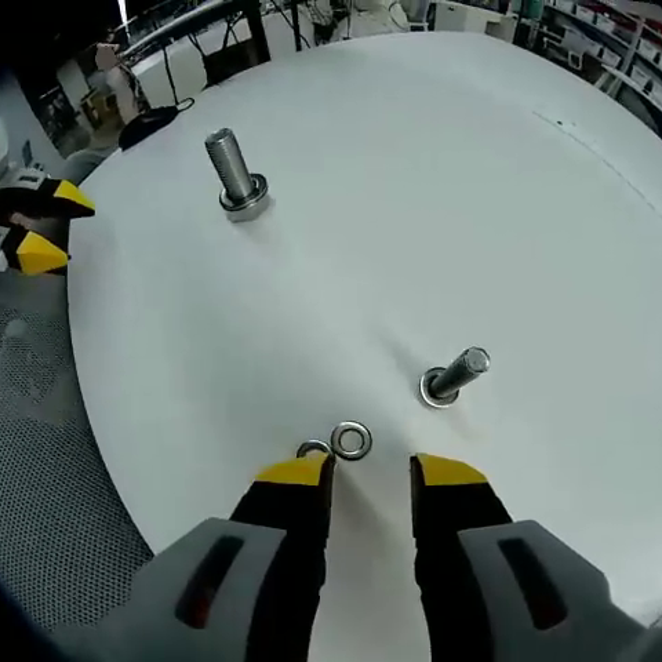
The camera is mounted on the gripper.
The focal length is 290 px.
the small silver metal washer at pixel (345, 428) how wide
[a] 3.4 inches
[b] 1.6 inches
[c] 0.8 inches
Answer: c
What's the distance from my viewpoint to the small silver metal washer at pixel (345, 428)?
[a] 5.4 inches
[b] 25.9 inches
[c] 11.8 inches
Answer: a
